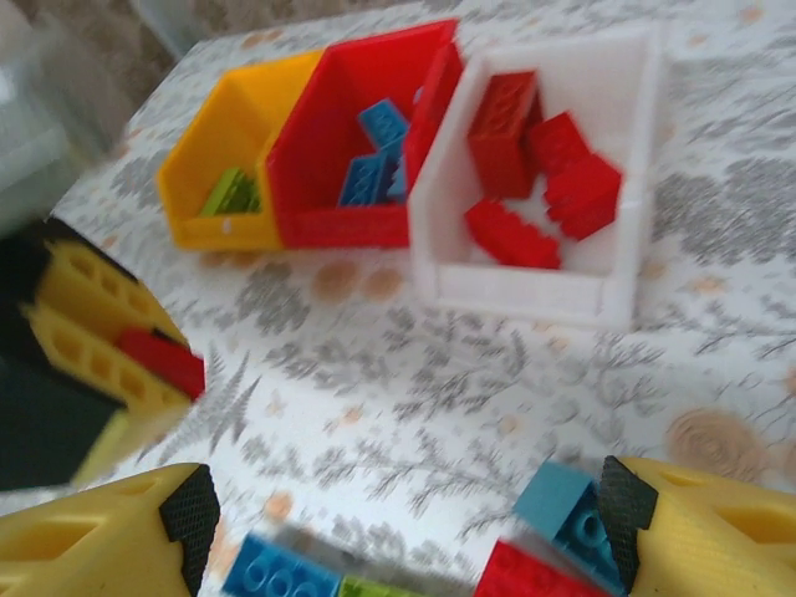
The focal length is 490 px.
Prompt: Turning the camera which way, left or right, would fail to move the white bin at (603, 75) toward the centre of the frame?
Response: left

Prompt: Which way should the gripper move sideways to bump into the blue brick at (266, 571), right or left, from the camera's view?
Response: left

